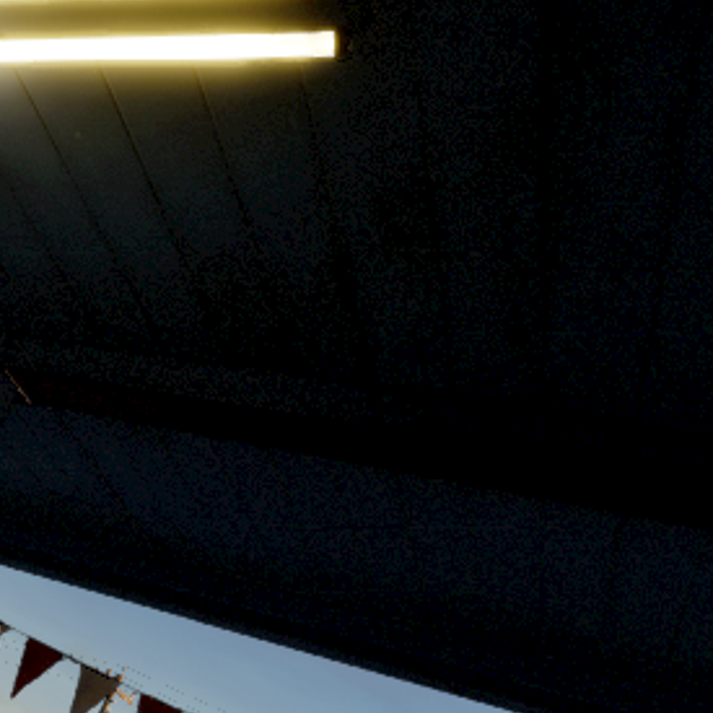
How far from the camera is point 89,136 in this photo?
9.26 ft

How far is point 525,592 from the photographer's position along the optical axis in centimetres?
428

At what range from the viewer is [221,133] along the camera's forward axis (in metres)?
2.63

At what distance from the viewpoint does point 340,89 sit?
2.39 metres

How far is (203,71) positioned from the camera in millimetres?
2484

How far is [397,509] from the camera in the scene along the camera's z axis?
4.06 meters

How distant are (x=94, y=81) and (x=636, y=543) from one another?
9.11ft

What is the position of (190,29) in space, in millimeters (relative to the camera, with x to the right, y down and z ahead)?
(-442, -829, 2249)

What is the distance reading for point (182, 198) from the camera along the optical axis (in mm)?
2901

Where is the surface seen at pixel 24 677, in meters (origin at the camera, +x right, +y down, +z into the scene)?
(-2.27, 2.19, 5.27)

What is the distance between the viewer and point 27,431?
4.82 m

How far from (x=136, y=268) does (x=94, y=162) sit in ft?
1.62

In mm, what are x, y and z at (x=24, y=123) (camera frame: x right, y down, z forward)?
(-1142, -776, 2874)

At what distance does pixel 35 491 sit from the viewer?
18.2 feet

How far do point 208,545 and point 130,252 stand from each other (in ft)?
8.55
